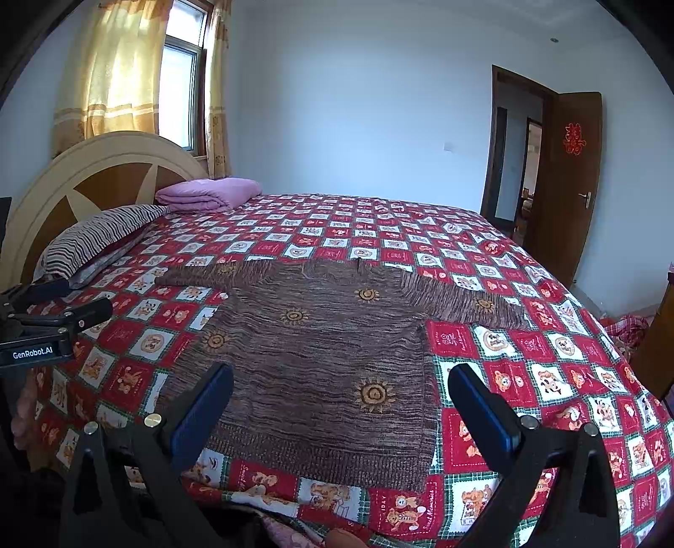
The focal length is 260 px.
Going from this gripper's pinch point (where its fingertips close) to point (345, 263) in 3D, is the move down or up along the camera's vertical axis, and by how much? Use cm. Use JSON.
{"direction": "up", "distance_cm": 10.5}

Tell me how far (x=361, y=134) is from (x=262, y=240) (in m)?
1.808

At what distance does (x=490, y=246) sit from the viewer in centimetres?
85.4

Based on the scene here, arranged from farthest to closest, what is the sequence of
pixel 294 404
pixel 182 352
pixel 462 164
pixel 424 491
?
pixel 462 164
pixel 182 352
pixel 294 404
pixel 424 491

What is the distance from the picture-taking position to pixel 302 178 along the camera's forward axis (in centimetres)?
226.8

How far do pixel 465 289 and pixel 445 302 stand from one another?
0.337 ft

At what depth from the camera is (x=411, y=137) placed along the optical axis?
2.014 metres

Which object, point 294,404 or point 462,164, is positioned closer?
point 294,404

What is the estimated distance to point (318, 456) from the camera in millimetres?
258

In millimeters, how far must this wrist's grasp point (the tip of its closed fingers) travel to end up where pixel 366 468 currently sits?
210

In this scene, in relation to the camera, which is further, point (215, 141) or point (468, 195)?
point (468, 195)

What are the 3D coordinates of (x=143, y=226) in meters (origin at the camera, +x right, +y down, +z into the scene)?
(-0.788, -0.254, 0.807)

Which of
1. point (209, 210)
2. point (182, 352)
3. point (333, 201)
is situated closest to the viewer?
point (182, 352)

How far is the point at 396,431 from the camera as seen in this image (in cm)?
29.0

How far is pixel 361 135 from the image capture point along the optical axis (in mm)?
2050

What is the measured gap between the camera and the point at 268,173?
2.258m

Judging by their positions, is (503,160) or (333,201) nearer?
(333,201)

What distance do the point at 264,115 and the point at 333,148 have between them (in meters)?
0.760

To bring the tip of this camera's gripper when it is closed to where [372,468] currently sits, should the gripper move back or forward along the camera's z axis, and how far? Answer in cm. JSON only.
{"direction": "forward", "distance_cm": 11.9}

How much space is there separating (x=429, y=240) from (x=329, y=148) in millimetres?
1710

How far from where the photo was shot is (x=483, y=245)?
2.853 feet

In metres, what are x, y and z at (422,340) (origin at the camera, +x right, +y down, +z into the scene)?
(0.144, 0.087, 0.422)

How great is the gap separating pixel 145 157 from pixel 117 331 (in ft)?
4.035

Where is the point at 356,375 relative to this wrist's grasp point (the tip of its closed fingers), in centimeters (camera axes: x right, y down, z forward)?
(2.4, 8.7, 22.9)

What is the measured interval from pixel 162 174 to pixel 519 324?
1.842 meters

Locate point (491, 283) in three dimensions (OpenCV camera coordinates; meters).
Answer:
(0.421, -0.018, 0.625)

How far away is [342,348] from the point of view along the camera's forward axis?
0.406 meters
